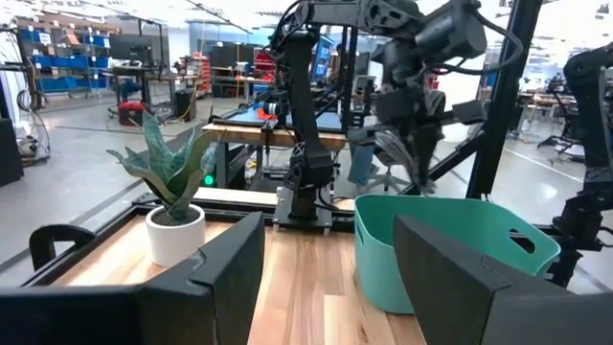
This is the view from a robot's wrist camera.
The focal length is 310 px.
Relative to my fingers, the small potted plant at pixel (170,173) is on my left.
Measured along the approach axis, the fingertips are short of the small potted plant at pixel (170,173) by 36.2cm.
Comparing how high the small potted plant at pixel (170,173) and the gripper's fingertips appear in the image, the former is higher.
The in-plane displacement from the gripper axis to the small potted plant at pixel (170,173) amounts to 22.9cm to the left and 10.9cm down.
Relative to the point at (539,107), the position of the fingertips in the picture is lower.
